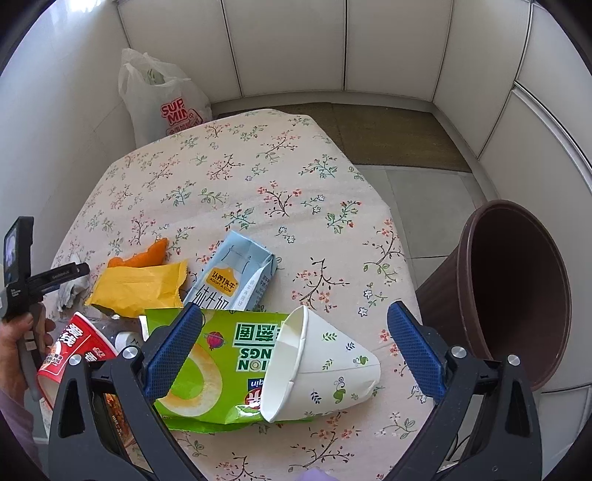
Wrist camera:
distance camera the surface at <365, 328>
A: 13.6 centimeters
B: 19.6 centimeters
B: 19.6 centimeters
How far back is the surface at <164, 146> relative to the surface at <264, 271>, as seen by the camera?
A: 16.1 centimeters
B: 7.9 centimeters
C: 32.8 centimeters
A: 16.1 centimeters
If I drew a straight line from the surface at <173, 411> to the surface at <365, 328>, how long would it be?
A: 18.0 centimeters
B: 8.8 centimeters
C: 4.3 centimeters
A: 18.0 centimeters
How far is the surface at <164, 146> from the surface at <394, 202>?
A: 57.8 centimeters
B: 34.9 centimeters
A: 57.8 centimeters
